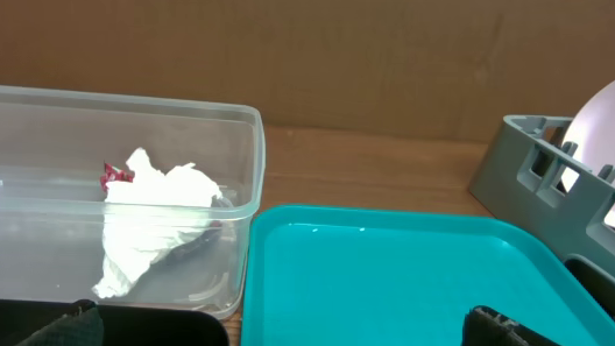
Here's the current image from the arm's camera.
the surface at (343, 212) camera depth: 40.1 centimetres.
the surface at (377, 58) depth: 57.8 centimetres.
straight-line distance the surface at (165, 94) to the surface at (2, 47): 24.3 centimetres.
